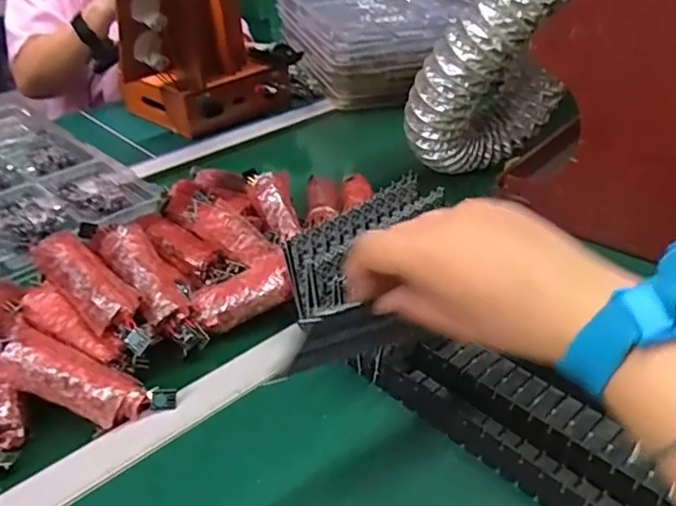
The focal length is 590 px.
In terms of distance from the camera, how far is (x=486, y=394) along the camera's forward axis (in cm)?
44.8

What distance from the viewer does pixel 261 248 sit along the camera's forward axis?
0.58m

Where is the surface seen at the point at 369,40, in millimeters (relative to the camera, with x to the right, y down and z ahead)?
(54, -364, 1014)

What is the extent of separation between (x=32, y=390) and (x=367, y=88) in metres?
0.79

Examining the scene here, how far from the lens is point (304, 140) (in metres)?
1.07

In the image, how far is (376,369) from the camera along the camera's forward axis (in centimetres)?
46.1

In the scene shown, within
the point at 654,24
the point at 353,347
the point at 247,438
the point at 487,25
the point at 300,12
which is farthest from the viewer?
the point at 300,12

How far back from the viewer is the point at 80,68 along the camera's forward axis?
3.712 ft

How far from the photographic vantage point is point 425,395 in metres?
0.48

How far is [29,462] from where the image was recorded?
17.33 inches

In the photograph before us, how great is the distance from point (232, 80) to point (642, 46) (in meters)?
0.64

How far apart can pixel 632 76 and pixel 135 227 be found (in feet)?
1.59

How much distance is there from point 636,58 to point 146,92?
77.7cm

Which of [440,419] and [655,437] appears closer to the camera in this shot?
[655,437]

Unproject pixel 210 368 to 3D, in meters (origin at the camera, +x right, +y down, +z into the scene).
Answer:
(-0.112, 0.102, 0.522)

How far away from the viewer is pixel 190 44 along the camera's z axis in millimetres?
957

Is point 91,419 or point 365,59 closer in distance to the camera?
point 91,419

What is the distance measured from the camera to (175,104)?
0.97 meters

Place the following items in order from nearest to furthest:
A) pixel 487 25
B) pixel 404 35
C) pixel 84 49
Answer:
pixel 487 25
pixel 404 35
pixel 84 49

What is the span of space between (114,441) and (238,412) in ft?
0.31

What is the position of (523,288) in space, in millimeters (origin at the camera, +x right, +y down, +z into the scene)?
(77, 15, 246)

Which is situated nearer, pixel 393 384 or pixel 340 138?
pixel 393 384

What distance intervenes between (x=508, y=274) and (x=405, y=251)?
1.74 inches
